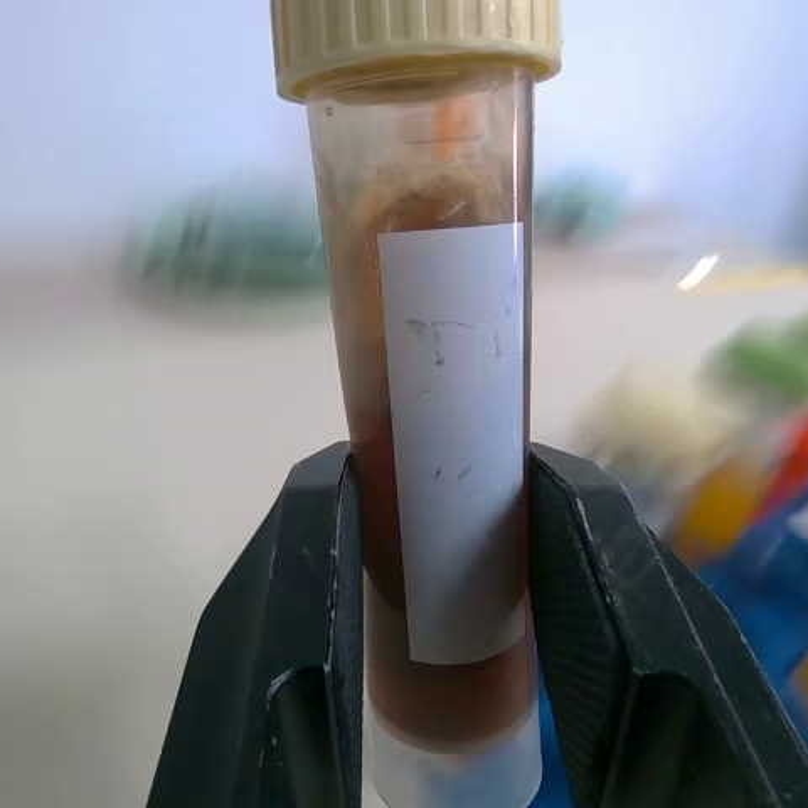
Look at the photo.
Measured point to point, the cream cap and the white label are 4.2 cm apart.
The white label has a width of 1.6 cm.
